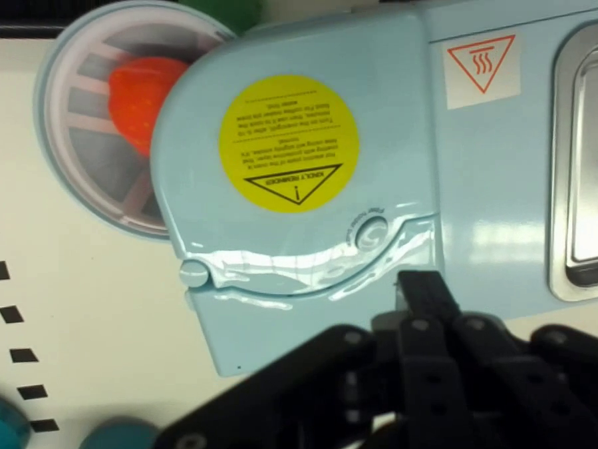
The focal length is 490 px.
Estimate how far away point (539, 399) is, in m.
0.092
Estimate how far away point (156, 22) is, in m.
0.221
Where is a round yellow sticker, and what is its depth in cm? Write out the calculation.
Location: (287, 140)
Edges: (219, 143), (358, 143)
Span in pixels = 358 - 219 = 139 px
Real span ≈ 6.5 cm
Depth = focal length × real span / span in pixels = 490 × 6.5 / 139 = 22.9 cm
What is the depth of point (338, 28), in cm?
20.8
